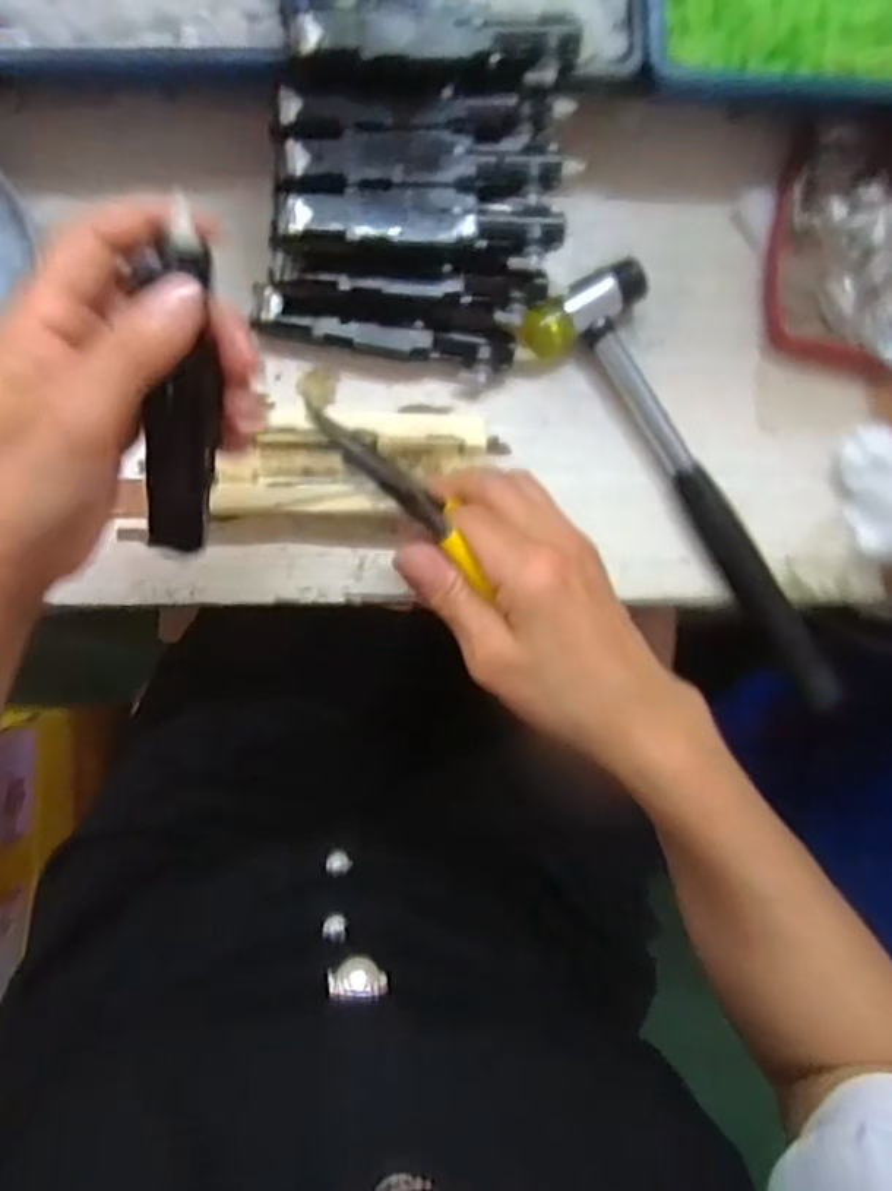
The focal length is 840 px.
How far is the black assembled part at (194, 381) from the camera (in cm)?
28.5
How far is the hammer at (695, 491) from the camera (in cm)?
40.2
